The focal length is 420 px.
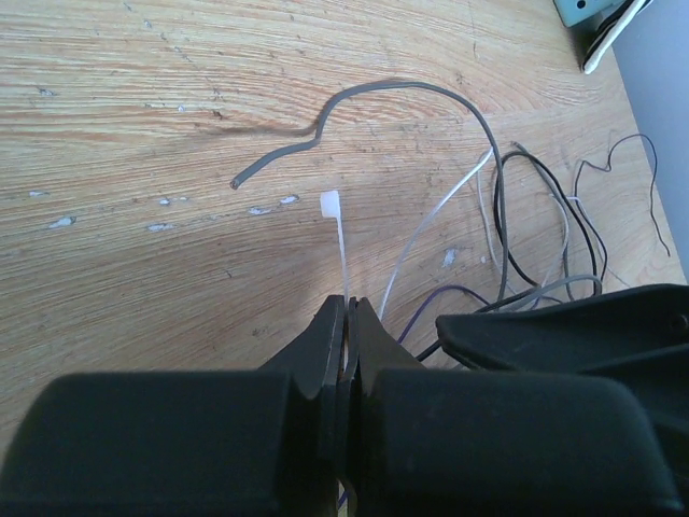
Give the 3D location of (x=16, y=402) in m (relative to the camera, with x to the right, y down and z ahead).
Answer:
(-0.082, 0.036, 0.104)

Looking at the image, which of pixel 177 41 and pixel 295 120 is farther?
pixel 295 120

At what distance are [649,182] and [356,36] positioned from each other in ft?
1.745

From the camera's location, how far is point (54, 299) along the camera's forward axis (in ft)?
0.372

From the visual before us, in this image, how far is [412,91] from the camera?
0.798 ft

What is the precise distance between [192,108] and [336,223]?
0.073 meters

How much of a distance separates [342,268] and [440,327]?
0.070 m

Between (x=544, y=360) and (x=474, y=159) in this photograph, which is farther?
(x=474, y=159)

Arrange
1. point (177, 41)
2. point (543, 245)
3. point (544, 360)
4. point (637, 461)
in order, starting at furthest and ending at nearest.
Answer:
point (543, 245), point (177, 41), point (544, 360), point (637, 461)

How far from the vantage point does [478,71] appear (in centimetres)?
30.2

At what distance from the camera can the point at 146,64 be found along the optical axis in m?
0.143

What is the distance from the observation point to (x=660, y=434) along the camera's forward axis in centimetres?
9.0

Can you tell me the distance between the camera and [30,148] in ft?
0.382

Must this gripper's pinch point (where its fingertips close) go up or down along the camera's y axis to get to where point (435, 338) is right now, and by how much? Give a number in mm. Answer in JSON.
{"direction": "down", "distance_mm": 22}

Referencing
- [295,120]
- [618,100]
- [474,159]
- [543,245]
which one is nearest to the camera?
[295,120]

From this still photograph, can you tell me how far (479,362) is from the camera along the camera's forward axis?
0.111m

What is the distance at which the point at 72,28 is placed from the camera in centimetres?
12.9

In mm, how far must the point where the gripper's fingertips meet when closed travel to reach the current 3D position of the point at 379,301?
49

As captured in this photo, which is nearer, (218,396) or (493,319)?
(218,396)

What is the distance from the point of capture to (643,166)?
22.00 inches

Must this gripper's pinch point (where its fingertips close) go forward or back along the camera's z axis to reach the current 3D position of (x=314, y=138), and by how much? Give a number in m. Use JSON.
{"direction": "forward", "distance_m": 0.037}

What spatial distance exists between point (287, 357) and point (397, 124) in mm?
172

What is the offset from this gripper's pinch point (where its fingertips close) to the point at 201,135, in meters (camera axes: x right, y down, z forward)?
(-0.045, -0.063, 0.002)

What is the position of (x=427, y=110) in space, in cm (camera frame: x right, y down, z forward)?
(4.9, -8.9, 25.0)

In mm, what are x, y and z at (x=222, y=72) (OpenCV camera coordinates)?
(-48, -72, 162)

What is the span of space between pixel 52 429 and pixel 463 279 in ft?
0.744

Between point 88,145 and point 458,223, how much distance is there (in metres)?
0.188
